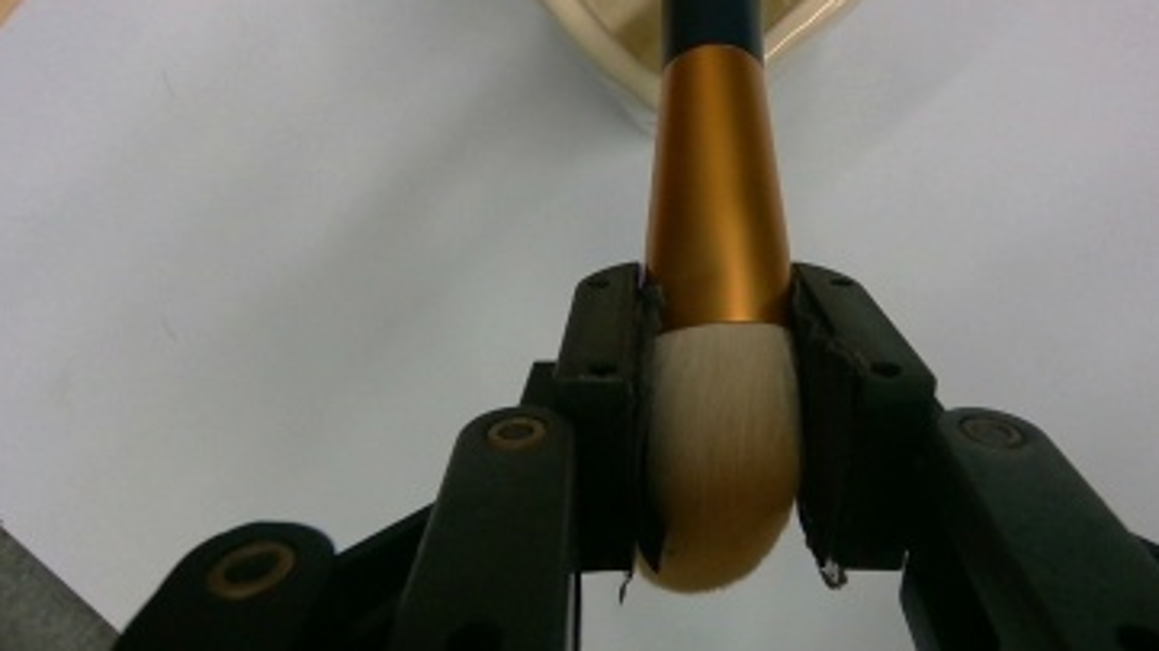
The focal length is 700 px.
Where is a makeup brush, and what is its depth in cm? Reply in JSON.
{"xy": [720, 469], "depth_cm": 8.2}
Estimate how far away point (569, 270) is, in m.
0.262
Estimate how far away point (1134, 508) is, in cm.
27.1
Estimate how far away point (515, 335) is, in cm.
26.7
